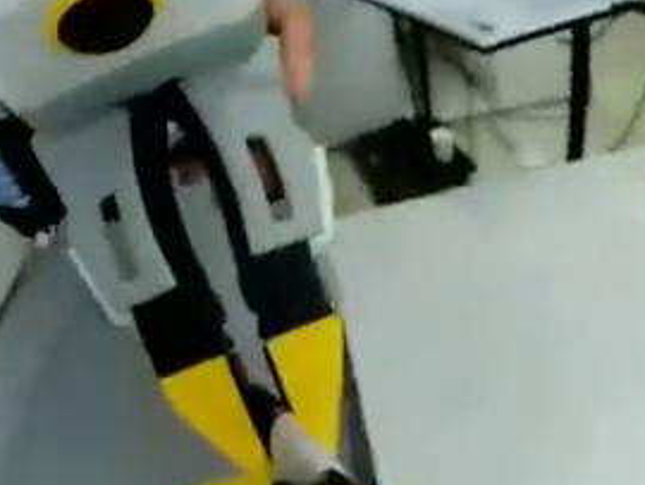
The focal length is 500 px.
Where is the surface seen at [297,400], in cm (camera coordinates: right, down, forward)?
(-0.7, 4.4, 13.6)

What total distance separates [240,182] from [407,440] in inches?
8.52

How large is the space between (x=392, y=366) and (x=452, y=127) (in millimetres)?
1682

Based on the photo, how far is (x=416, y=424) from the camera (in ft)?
0.976

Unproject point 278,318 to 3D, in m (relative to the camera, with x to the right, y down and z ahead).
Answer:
(-0.012, 0.021, 0.137)

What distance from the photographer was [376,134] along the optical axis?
5.999ft

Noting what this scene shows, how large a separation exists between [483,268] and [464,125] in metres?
1.616

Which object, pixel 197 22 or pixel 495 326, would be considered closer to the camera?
pixel 197 22

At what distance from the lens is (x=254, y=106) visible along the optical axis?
142 millimetres

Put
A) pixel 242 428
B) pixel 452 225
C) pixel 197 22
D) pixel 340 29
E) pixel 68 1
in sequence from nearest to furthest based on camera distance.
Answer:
pixel 68 1
pixel 197 22
pixel 242 428
pixel 452 225
pixel 340 29

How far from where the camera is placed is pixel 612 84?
1982 millimetres

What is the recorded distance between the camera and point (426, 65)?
1547 mm

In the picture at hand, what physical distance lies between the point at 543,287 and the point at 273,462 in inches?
11.45

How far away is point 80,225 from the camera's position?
0.138 meters

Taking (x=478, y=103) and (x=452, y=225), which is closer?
(x=452, y=225)

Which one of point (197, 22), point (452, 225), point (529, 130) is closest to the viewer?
point (197, 22)

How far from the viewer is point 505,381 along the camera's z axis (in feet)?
1.003

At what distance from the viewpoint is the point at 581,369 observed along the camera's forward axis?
29.8 centimetres

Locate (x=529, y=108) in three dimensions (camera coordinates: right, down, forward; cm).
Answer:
(85.2, -54.4, 190.6)

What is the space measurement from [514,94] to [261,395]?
6.611ft

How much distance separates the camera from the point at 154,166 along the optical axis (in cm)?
15.1

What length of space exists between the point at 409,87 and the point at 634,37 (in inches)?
67.51
